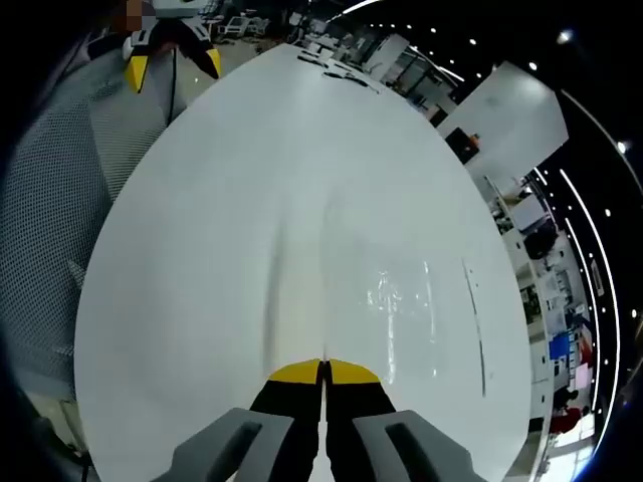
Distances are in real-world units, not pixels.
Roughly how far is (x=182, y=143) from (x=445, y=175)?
2.460 ft

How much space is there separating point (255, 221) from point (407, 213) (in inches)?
10.31

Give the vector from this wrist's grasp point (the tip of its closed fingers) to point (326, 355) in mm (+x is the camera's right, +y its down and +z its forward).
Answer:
(-8, 34, 51)

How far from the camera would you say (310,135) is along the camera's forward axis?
0.325 meters

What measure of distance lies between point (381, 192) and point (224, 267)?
0.274 metres

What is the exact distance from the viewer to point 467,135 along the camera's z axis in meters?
1.963

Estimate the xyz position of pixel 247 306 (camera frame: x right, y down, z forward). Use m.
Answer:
(-0.063, 0.041, 0.167)

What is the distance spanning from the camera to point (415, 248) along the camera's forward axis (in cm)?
31.2

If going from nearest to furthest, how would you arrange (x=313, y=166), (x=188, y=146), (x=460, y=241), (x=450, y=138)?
(x=188, y=146) < (x=313, y=166) < (x=460, y=241) < (x=450, y=138)

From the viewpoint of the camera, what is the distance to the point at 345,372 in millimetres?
89

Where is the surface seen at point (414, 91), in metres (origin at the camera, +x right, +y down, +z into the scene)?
(2.521, -4.557, 4.100)

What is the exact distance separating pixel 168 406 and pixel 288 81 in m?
0.677

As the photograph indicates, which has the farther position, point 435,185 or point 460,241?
point 435,185

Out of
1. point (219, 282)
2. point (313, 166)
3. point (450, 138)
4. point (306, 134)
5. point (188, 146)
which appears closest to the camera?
point (219, 282)

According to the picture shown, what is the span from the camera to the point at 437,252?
343 millimetres

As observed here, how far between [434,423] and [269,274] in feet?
0.935

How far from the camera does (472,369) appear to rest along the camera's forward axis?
265mm

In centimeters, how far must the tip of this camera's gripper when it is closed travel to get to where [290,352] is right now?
6.0

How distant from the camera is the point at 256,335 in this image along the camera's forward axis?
160 mm

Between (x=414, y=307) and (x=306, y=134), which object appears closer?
(x=414, y=307)

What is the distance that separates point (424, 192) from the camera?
1.417ft

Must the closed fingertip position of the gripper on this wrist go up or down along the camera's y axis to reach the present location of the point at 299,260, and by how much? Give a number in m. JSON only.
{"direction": "up", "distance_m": 0.052}

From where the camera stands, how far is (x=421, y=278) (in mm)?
288

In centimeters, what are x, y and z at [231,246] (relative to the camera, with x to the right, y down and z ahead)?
(-8.3, -1.0, 18.2)

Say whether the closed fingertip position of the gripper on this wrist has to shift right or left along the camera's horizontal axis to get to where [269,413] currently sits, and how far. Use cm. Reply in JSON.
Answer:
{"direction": "left", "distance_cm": 3.0}

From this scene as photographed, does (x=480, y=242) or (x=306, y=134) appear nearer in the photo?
(x=306, y=134)

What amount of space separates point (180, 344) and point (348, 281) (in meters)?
0.173
